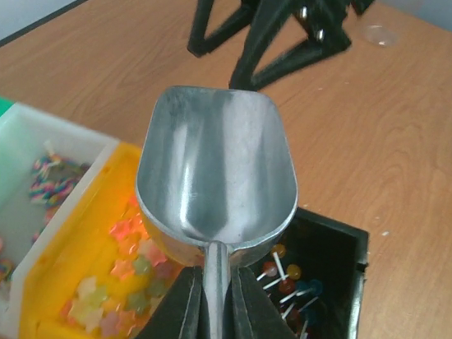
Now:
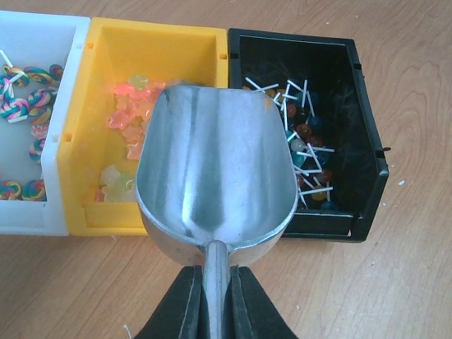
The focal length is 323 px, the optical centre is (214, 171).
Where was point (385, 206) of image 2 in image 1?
[369, 254]
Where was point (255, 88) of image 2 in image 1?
hidden
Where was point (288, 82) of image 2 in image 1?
hidden
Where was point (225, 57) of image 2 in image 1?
hidden
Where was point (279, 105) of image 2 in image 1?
hidden
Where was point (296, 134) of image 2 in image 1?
hidden
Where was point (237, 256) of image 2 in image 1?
moved
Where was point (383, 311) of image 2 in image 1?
out of view
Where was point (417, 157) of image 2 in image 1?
[399, 210]
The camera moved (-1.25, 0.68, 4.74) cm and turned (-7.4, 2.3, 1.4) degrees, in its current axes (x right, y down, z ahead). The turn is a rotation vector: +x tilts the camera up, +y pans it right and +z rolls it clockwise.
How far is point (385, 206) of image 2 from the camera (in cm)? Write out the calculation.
In image 1: (369, 254)
Lens distortion: small
Without the rotation = (369, 254) rotated by (7.4, -2.3, -1.4) degrees = (351, 206)
Parallax in x = 351 − 385 = -34 px
Pixels from centre = 351 − 214 = 137 px
Depth = (focal length × move right − pixels from centre × move ahead) ÷ parallax = (323 × (-1.25) − 137 × 4.74) ÷ (-34) = (-403.75 − 649.38) ÷ (-34) = -1053.13 ÷ (-34) = 31.0 cm
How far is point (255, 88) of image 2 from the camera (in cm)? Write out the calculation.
In image 1: hidden, so can't triangulate
Estimated depth ≈ 34.2 cm
